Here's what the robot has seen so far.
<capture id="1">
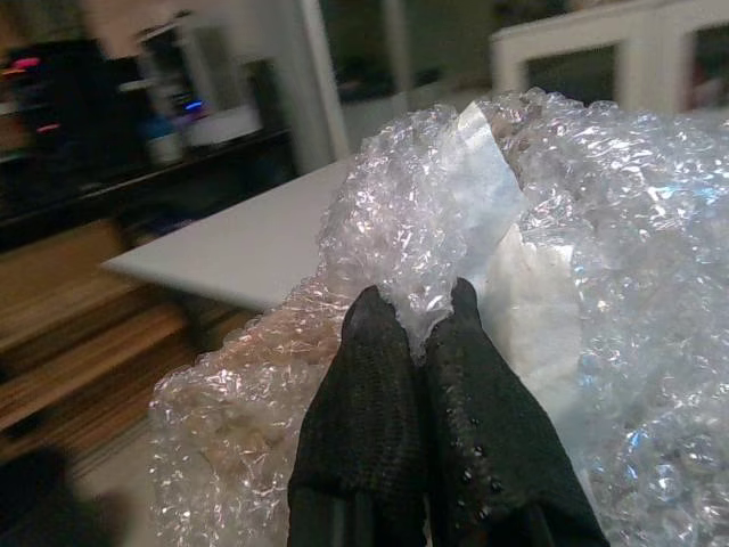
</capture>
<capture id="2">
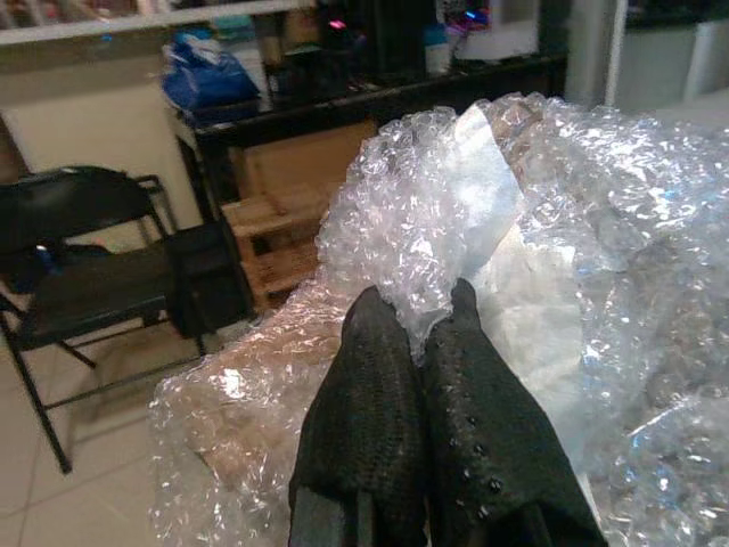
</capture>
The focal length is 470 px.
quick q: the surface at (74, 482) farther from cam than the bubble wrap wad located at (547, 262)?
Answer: Yes
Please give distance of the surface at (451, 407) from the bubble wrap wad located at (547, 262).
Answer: 0.055 m
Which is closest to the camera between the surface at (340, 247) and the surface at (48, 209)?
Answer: The surface at (340, 247)
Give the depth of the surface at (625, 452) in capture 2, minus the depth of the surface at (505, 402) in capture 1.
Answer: 0.035 m
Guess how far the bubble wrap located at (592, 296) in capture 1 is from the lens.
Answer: 0.100 m
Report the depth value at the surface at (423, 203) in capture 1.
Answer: 0.100 m
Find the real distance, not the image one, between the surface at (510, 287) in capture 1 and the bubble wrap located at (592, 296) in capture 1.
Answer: 0.018 m
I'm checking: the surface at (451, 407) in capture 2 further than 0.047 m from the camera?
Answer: Yes
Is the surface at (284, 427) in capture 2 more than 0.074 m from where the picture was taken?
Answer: Yes
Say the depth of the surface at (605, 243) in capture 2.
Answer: 0.108 m
